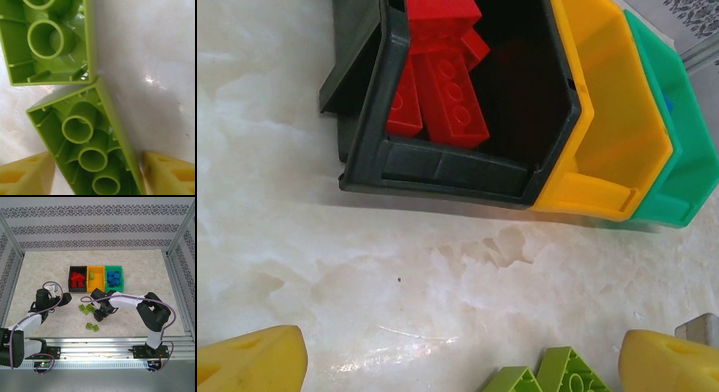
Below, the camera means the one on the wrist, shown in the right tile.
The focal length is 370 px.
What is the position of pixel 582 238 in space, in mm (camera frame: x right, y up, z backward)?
(104, -36, -309)

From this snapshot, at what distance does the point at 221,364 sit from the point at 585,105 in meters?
0.203

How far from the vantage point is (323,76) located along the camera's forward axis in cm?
20.8

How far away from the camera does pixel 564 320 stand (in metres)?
0.260

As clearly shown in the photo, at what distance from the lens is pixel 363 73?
166mm

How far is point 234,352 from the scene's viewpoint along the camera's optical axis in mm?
75

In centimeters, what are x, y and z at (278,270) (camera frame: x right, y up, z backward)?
(-7.7, -3.2, -15.8)

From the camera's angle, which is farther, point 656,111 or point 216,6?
point 656,111

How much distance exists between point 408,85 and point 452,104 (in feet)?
0.106

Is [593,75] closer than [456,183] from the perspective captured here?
No

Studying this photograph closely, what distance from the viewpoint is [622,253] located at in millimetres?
343

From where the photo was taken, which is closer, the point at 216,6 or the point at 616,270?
the point at 216,6

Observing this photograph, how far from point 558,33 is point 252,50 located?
16.9 centimetres

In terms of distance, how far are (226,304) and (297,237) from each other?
38 mm

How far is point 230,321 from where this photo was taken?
5.55 inches

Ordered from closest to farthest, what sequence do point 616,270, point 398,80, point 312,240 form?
point 398,80 → point 312,240 → point 616,270

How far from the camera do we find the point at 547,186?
22.7 cm

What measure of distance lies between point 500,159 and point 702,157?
0.273 m

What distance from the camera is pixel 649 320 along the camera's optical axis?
332 mm

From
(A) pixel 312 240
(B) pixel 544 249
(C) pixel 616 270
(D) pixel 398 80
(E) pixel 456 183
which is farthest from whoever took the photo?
(C) pixel 616 270

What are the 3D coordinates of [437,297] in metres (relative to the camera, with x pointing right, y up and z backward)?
(-0.011, -0.056, -0.203)

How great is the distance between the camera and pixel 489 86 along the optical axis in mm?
256

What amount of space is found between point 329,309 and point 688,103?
392 millimetres
